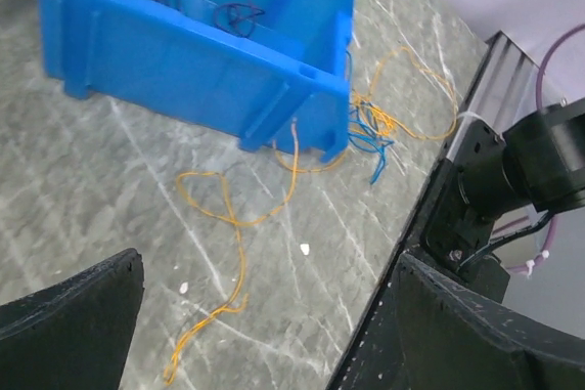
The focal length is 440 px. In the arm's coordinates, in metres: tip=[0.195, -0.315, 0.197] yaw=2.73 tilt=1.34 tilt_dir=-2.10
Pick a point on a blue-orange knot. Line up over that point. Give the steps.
Blue-orange knot: pixel (372, 129)
Spot straight below the gripper: (160, 332)
Offset right in the image ≈ 0.185 m
Offset up in the image ≈ 0.214 m
Image right, in the arm's axes = (cos(yaw), sin(yaw)) = (cos(2.73), sin(2.73)) = (-0.916, 0.400)
Image up, in the arm's axes = (-sin(yaw), cos(yaw)) = (-0.400, -0.916)
Move = offset right × image right + offset up × image up = 0.185 × (-0.916, 0.400) + 0.214 × (-0.400, -0.916) = (-0.255, -0.122) m
Goal = tip + move = (0.195, -0.315) + (-0.255, -0.122) = (-0.060, -0.437) m
Length of the move = √((-0.255)² + (-0.122)²) = 0.283 m
Already lined up (within 0.02 m)? 0.283 ≥ 0.02, so no
